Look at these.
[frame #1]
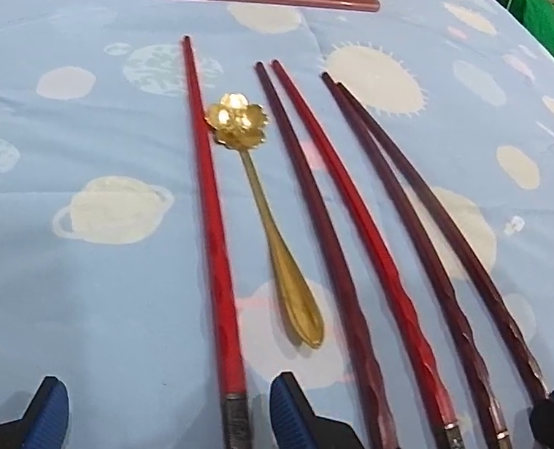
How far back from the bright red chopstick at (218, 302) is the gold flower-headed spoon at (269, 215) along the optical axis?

About 1.2 inches.

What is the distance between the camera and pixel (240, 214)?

About 6.8 inches.

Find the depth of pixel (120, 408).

About 4.7 inches.

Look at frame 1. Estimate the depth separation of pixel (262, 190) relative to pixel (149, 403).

About 2.4 inches.

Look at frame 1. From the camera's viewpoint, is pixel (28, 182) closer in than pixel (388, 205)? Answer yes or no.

Yes.

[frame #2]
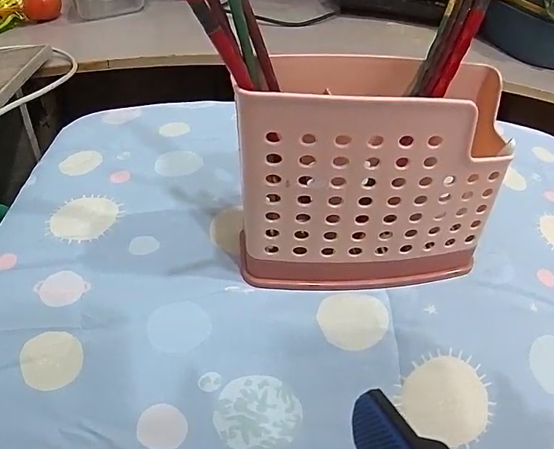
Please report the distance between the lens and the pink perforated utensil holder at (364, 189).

About 10.5 inches.

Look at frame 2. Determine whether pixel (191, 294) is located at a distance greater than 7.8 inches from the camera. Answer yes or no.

Yes.

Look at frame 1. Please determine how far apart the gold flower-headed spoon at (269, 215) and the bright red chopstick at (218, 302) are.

About 1.8 inches.

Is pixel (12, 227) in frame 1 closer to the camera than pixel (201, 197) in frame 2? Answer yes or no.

Yes.

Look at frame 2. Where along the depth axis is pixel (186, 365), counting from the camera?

About 10.4 inches.

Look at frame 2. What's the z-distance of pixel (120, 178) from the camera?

About 16.0 inches.

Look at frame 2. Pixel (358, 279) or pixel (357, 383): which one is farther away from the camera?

Pixel (358, 279).

